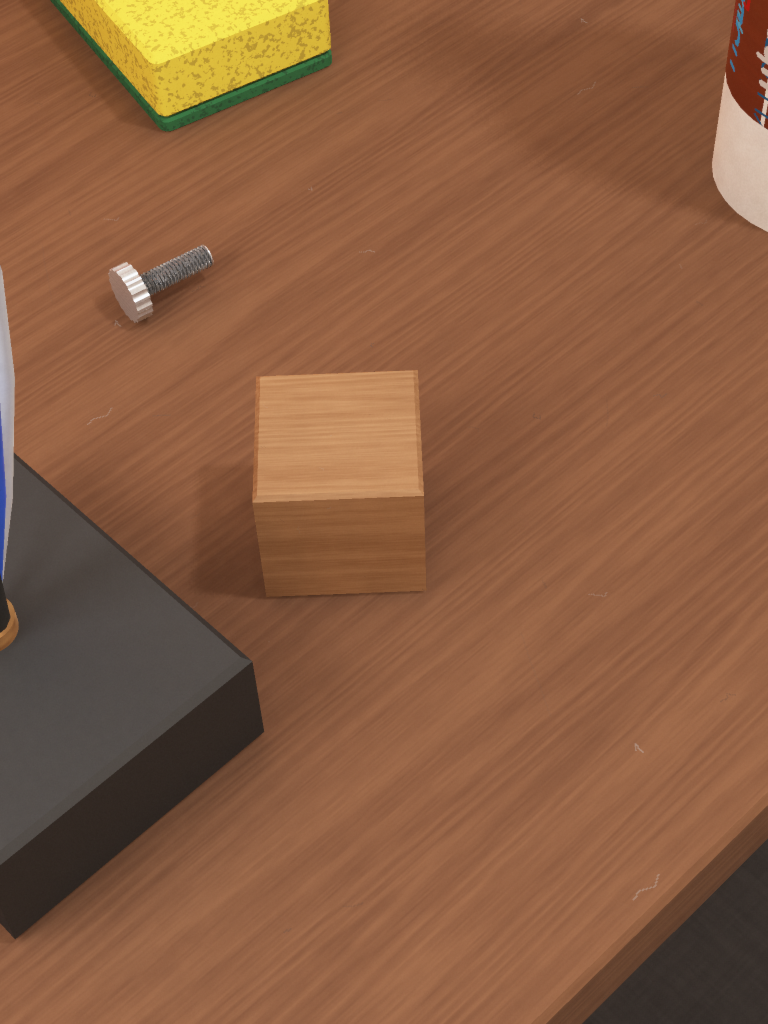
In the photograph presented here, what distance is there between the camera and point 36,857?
0.419 metres

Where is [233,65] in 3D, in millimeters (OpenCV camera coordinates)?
(-54, -160, 623)

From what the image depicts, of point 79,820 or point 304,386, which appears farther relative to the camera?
point 304,386

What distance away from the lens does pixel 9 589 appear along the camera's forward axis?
1.497 ft

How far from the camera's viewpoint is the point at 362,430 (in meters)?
0.476

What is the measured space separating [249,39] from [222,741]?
28.1cm

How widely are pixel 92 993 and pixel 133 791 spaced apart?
0.050m

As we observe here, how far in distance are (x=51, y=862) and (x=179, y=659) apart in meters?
0.059

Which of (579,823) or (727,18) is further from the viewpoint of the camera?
(727,18)

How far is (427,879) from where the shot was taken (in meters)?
0.442

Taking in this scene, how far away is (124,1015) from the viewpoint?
423mm

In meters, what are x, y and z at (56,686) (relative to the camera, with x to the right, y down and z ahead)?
(-0.082, 0.044, 0.437)

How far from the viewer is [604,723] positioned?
1.539ft

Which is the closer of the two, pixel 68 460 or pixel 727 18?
pixel 68 460

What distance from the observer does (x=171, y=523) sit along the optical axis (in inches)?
20.35

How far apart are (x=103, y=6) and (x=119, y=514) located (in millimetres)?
212

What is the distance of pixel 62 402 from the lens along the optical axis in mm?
549
